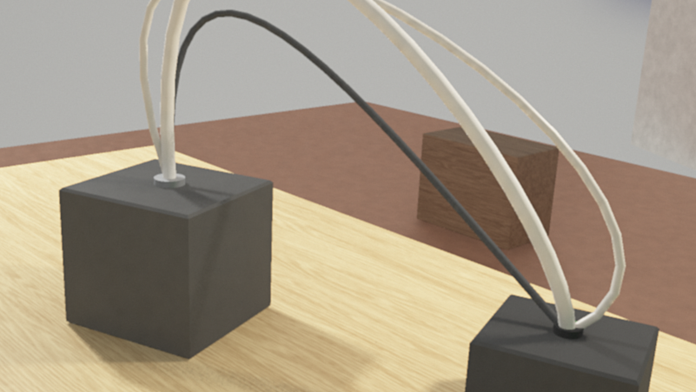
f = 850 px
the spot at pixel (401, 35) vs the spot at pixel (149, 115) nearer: spot at pixel (401, 35)
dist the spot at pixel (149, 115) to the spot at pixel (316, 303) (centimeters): 20.9
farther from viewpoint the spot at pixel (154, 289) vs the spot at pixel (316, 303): spot at pixel (316, 303)
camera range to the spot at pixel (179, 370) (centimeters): 58.8
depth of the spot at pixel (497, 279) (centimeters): 77.8
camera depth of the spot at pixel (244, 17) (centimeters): 63.6
